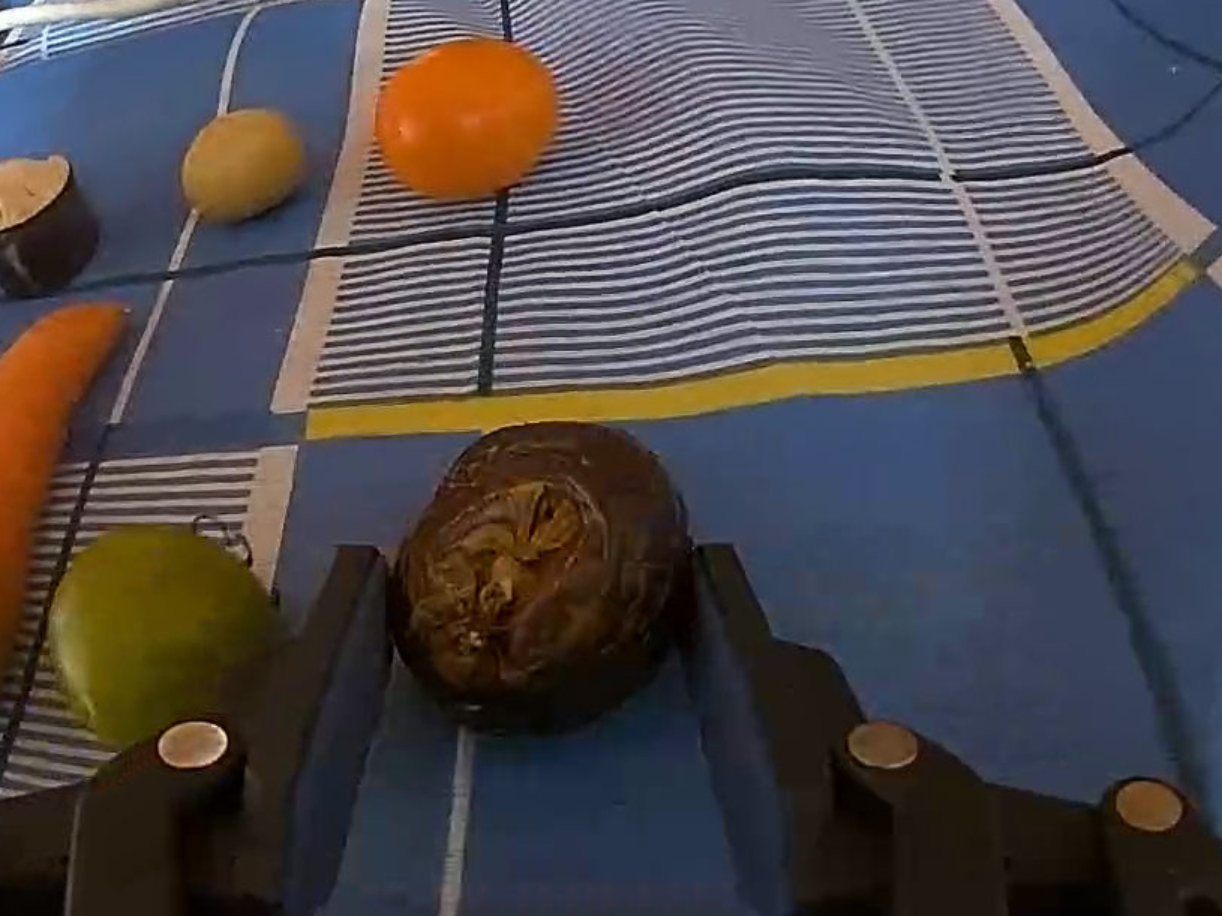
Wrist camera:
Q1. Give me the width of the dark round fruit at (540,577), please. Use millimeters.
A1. 34 mm.

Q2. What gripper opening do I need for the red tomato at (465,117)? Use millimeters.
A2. 37 mm.

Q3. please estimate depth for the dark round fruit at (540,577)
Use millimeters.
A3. 105 mm.

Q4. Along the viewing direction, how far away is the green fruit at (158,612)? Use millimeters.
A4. 113 mm.

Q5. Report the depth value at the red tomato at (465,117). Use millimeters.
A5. 181 mm.

